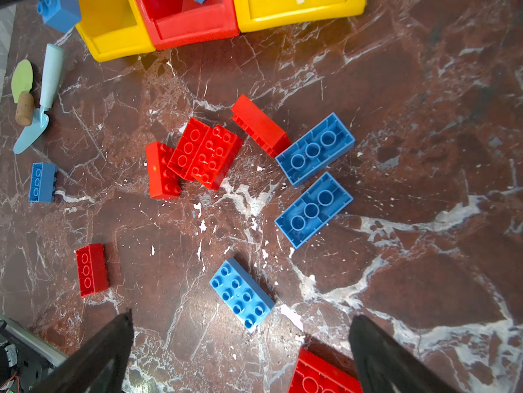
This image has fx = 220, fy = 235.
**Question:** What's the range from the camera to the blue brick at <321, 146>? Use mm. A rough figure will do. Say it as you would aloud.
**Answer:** Two hundred ten millimetres.

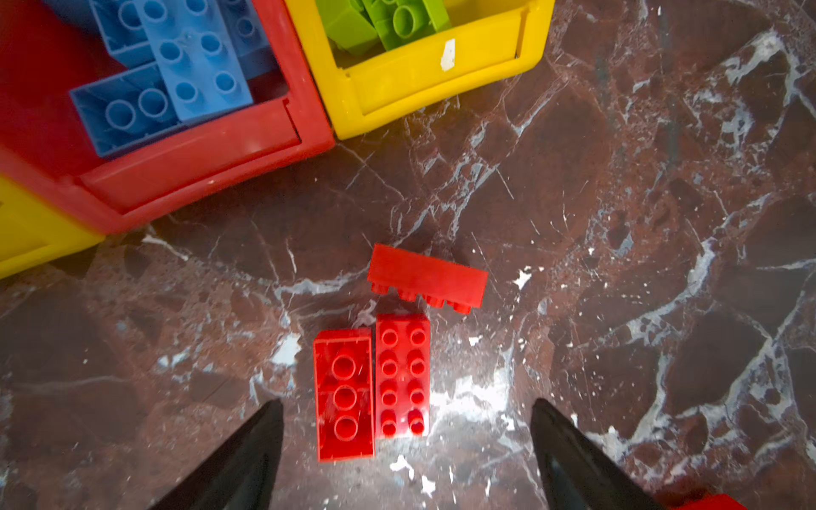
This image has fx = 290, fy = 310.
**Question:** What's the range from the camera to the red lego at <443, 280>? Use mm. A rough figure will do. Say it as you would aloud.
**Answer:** One hundred fifty-four millimetres.

